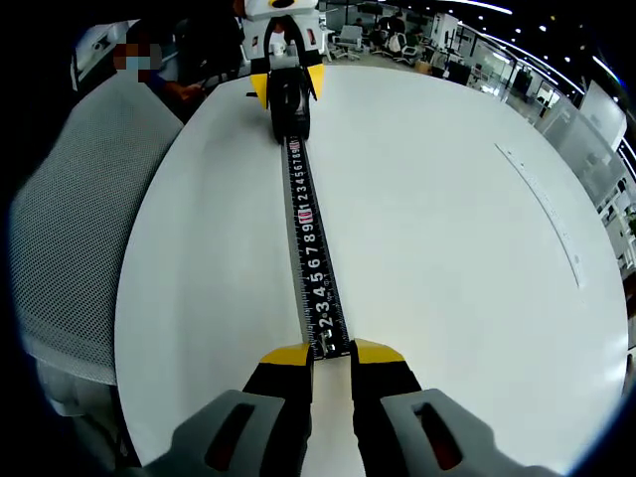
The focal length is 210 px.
1. Planning a pinch grasp on the black tape measure at (328,333): how wide is it? Tell me briefly.
It measures about 25 mm.
2. Give me the range from the camera to the black tape measure at (328,333). Tell me briefly.
It's roughly 117 mm from the lens.
